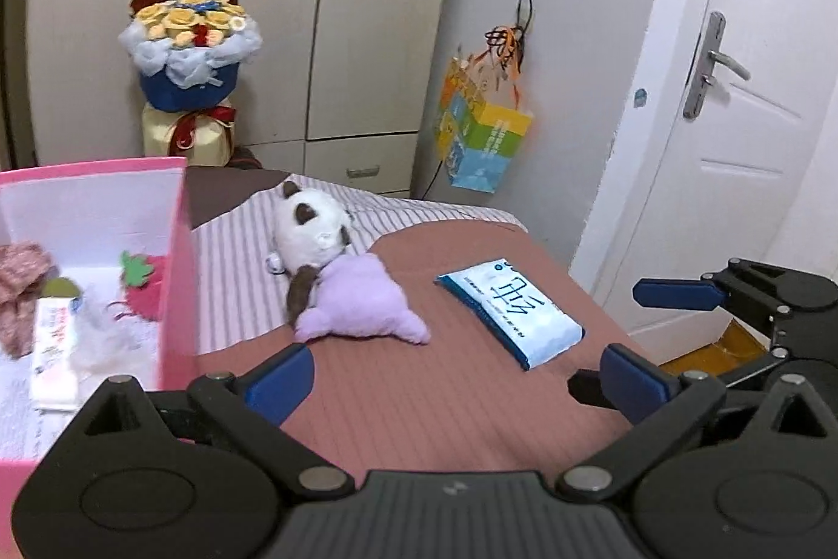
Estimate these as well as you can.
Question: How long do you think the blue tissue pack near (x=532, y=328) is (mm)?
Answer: 117

